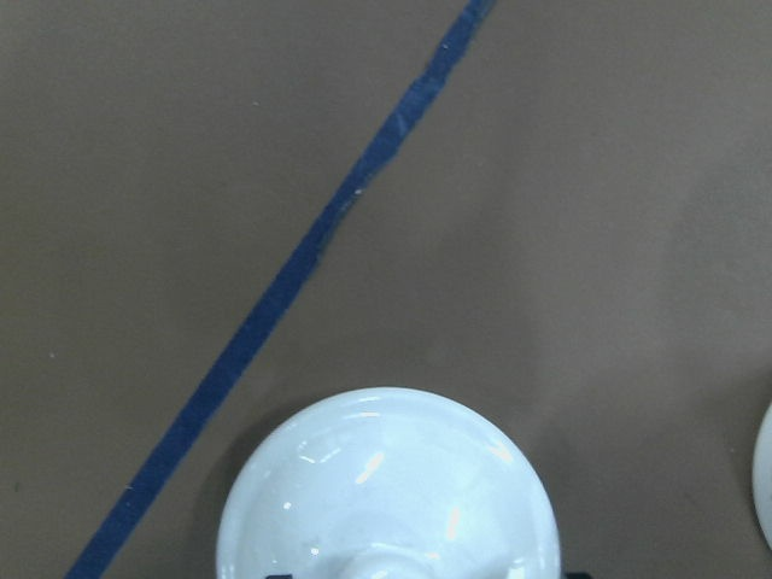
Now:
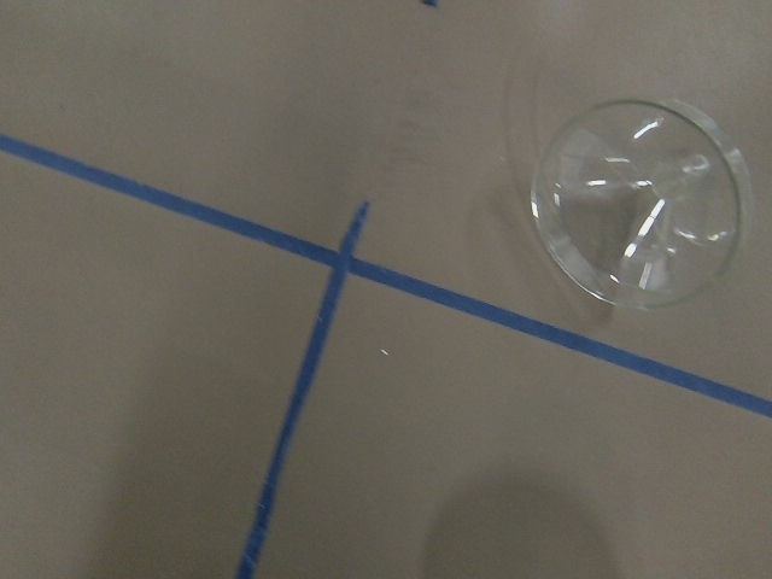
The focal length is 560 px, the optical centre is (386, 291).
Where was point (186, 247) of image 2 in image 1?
out of view
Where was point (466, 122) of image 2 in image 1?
out of view
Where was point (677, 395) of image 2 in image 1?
out of view
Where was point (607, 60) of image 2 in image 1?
out of view
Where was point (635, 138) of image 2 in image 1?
out of view
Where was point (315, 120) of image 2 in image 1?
out of view
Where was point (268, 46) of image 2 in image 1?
out of view
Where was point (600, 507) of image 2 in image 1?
out of view
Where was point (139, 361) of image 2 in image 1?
out of view
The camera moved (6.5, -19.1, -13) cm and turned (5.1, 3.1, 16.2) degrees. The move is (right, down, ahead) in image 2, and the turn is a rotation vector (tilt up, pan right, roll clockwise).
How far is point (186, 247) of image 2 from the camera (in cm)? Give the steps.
Match in image 1: out of view, so can't triangulate
Estimated depth ≈ 34.2 cm
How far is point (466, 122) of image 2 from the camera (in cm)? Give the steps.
Match in image 1: out of view, so can't triangulate
Estimated depth ≈ 35.5 cm
